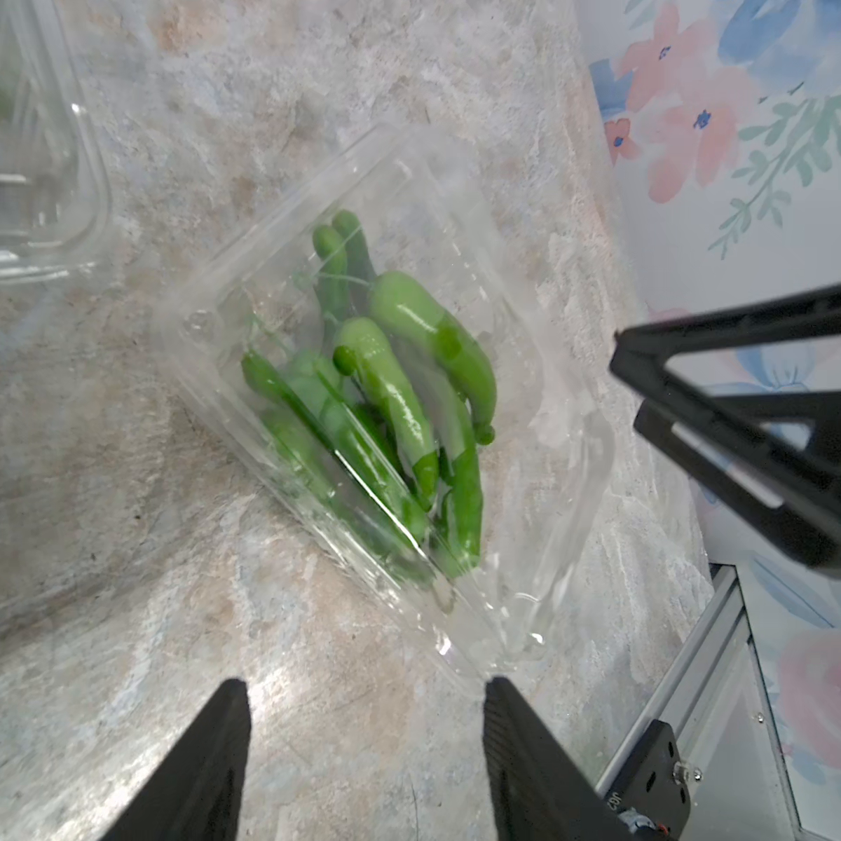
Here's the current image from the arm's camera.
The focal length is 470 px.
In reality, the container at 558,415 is twenty-seven centimetres wide.
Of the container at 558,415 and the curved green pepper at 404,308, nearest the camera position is the curved green pepper.
